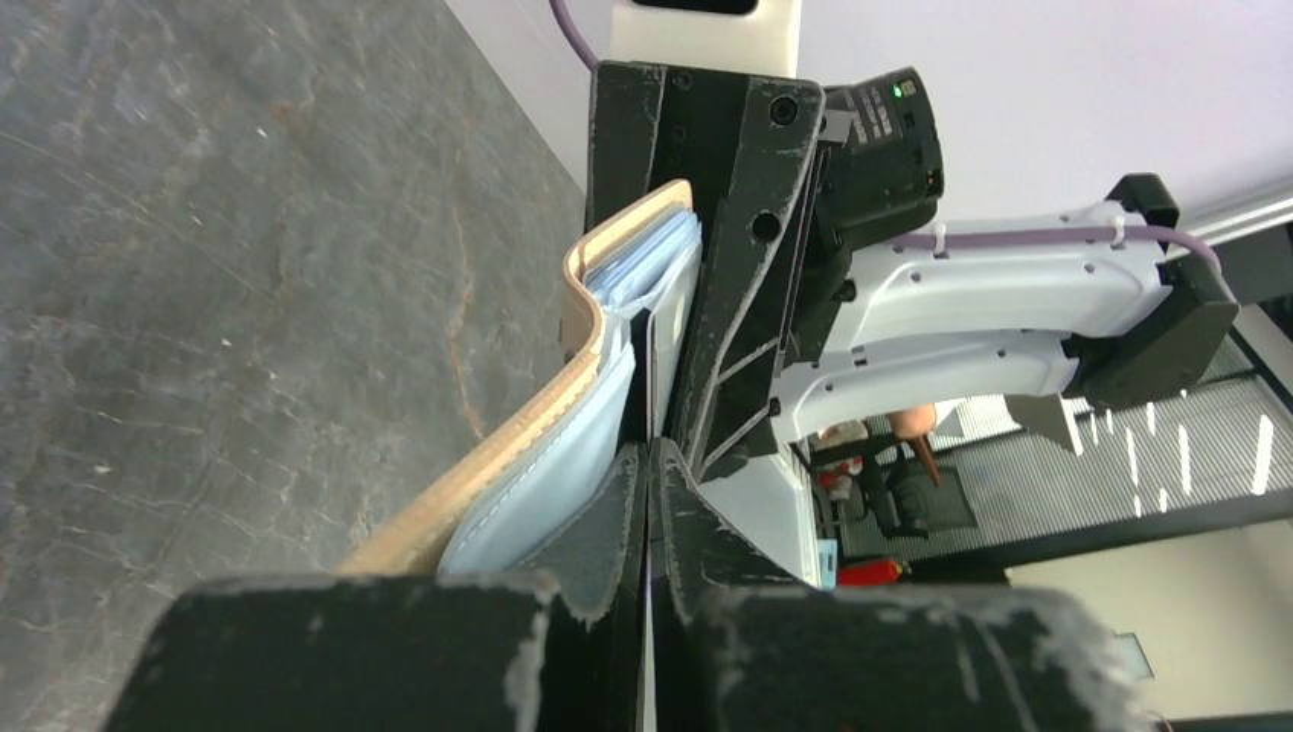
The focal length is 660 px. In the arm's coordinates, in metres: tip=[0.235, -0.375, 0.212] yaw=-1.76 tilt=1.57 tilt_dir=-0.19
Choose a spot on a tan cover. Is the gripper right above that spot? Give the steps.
Tan cover: at (503, 458)
Where the gripper would land: (170, 618)
Gap right in the image ≈ -0.046 m (measured parallel to the ground, though from here the point appears right of the landing spot)
Gap up in the image ≈ -0.027 m (measured parallel to the ground, though from here the point appears above the landing spot)
Image right, in the arm's axes = (cos(yaw), sin(yaw)) = (cos(-1.76), sin(-1.76)) = (-0.188, -0.982)
Image up, in the arm's axes = (-sin(yaw), cos(yaw)) = (0.982, -0.188)
Move = gap right × image right + gap up × image up = -0.046 × (-0.188, -0.982) + (-0.027) × (0.982, -0.188) = (-0.018, 0.050) m
Target = tip + move = (0.235, -0.375) + (-0.018, 0.050) = (0.217, -0.325) m
Length of the move = √((-0.018)² + 0.050²) = 0.053 m
Lined up (within 0.02 m)? 0.053 ≥ 0.02, so no
